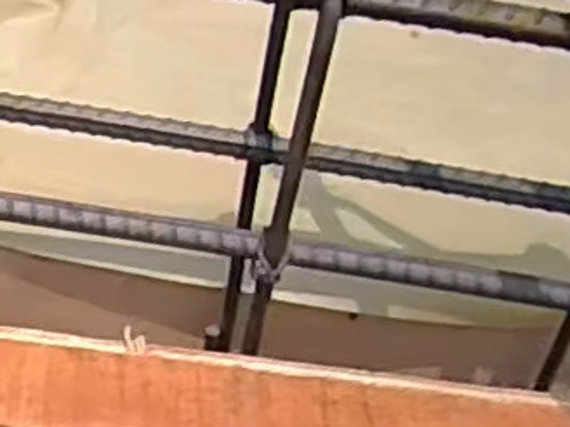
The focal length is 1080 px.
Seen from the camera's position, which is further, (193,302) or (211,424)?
(193,302)

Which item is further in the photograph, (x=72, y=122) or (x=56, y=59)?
(x=56, y=59)

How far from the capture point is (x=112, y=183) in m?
0.548

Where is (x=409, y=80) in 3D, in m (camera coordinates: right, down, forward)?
(0.075, -0.082, 0.690)

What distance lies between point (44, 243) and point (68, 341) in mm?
142

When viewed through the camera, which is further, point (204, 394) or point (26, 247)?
point (26, 247)

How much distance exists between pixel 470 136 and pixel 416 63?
5.6cm

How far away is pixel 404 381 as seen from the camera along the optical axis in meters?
0.399

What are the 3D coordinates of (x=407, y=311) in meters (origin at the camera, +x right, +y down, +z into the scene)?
(0.056, 0.046, 0.525)

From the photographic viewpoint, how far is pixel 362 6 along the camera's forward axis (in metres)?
0.337

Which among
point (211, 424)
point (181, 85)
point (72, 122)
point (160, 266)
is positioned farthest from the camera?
point (181, 85)

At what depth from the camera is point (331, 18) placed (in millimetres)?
331

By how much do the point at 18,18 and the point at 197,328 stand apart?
0.227 metres

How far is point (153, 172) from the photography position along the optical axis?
0.540 m

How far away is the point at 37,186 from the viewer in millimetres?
551

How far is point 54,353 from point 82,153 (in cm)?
19.1

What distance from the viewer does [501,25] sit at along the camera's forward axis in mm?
342

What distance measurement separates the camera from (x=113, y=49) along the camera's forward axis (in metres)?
0.605

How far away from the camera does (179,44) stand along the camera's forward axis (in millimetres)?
596

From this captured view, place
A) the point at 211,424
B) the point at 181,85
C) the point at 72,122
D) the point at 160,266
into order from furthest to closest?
the point at 181,85
the point at 160,266
the point at 72,122
the point at 211,424

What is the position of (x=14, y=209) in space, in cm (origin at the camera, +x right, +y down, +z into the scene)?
(-9.8, -0.1, 38.7)

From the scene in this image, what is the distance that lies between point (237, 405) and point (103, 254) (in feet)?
0.526

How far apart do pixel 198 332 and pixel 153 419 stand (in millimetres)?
165
